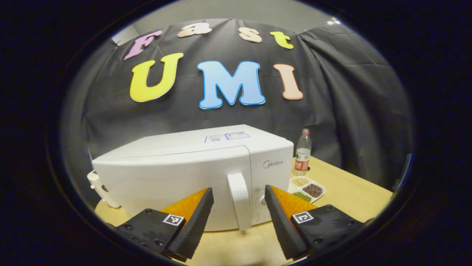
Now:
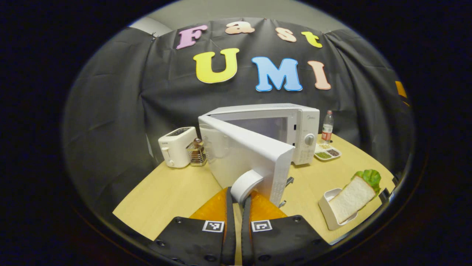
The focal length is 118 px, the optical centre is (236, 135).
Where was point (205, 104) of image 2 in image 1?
[139, 129]
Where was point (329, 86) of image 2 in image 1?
[300, 95]
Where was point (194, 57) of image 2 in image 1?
[133, 69]
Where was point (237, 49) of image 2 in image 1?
[181, 54]
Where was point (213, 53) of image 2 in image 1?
[153, 61]
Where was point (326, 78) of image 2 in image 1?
[296, 85]
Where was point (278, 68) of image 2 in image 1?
[232, 74]
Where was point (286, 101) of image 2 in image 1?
[241, 120]
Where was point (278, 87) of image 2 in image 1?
[231, 101]
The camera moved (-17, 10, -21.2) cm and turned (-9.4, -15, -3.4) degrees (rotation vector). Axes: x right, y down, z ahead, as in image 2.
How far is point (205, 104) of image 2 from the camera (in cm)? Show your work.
In image 1: (139, 129)
Lens distortion: too large to triangulate
Depth by eye ~ 78.3 cm
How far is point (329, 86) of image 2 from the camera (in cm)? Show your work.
In image 1: (300, 95)
Lens distortion: too large to triangulate
Depth by eye ~ 70.1 cm
